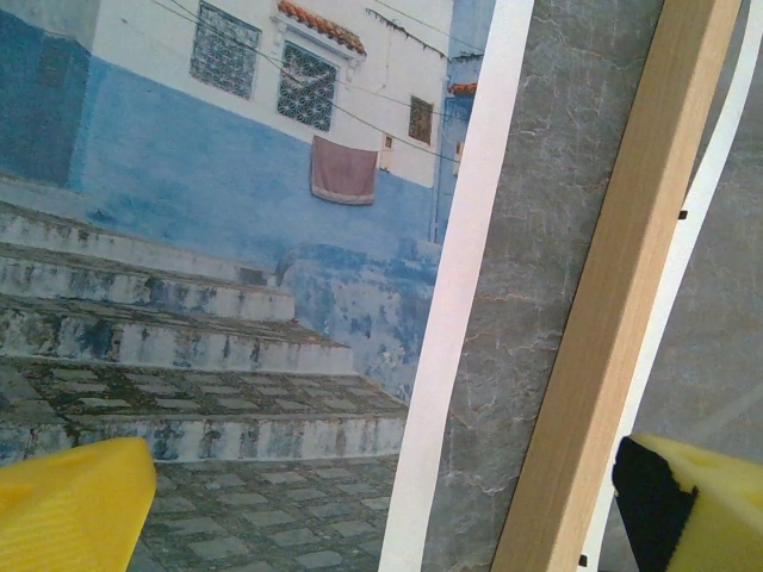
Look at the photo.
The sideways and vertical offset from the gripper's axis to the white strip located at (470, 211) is 0.032 m right and 0.022 m up.
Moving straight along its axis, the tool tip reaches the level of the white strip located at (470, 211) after 0.098 m.
